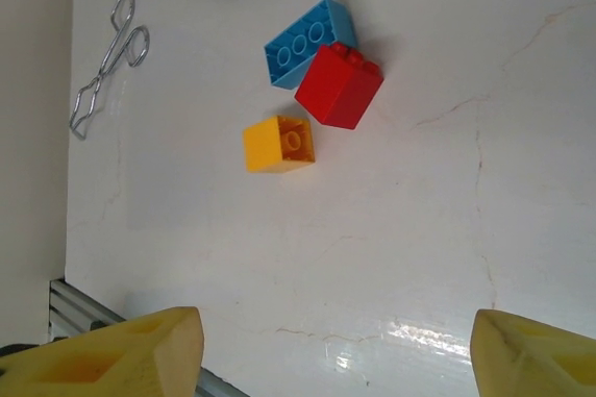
From the yellow lego at [278, 144], the spot where the blue lego at [327, 25] is lies, in the camera's frame, 32 mm to the right, 74 mm up and 11 mm back.
In this shot, the vertical image direction of the yellow lego at [278, 144] with respect to the red lego at [341, 82] is down.
